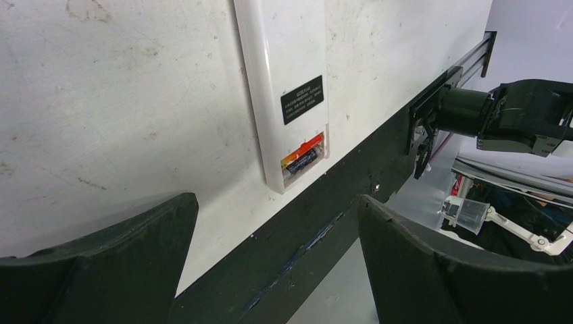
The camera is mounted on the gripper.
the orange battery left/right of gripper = Right
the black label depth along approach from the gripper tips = 56 mm
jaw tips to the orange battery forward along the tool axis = 50 mm
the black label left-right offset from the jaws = Right by 16 mm
